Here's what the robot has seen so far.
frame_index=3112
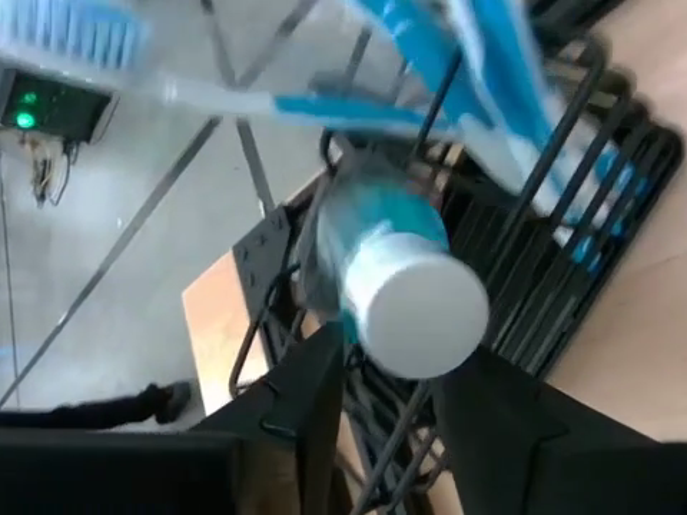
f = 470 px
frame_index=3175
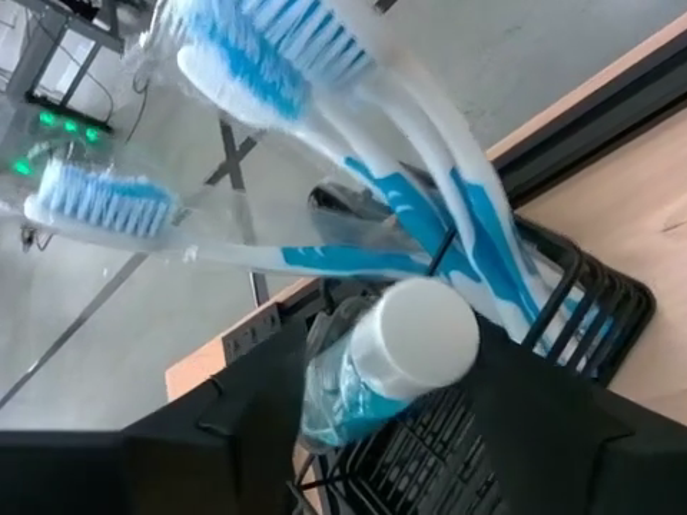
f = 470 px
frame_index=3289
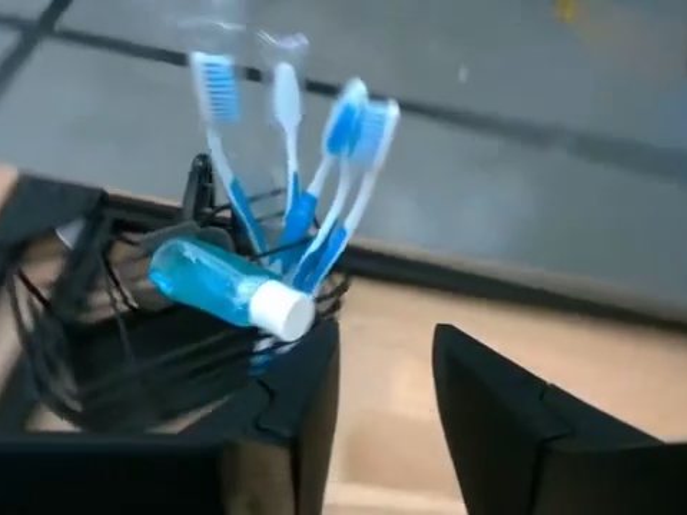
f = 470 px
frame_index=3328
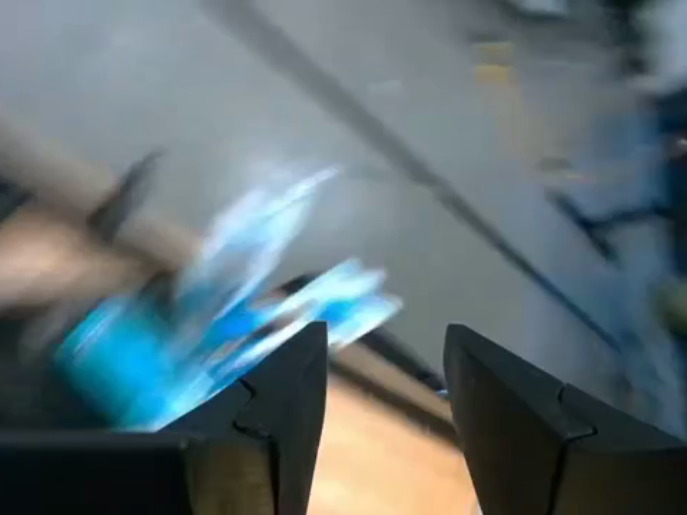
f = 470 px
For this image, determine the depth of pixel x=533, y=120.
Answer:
284.4 cm.
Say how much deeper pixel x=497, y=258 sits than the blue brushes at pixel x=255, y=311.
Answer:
197.2 cm.
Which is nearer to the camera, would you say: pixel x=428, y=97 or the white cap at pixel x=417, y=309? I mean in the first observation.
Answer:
The white cap at pixel x=417, y=309.
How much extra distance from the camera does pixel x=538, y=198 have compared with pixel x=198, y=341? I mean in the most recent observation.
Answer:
237.8 cm.
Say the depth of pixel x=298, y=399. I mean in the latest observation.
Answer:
7.0 cm.
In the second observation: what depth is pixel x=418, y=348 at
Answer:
8.3 cm.
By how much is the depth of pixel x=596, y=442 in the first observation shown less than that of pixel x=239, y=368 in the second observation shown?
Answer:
2.2 cm.
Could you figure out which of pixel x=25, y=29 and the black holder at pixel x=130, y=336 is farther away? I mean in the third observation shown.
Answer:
Pixel x=25, y=29.
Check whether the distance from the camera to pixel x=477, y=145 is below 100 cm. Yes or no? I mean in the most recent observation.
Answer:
No.
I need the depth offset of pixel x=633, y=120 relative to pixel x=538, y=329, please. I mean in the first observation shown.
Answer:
-3.8 cm.
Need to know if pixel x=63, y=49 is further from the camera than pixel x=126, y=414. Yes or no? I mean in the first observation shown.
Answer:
No.
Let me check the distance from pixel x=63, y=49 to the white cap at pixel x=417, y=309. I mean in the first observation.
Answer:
9.1 cm.
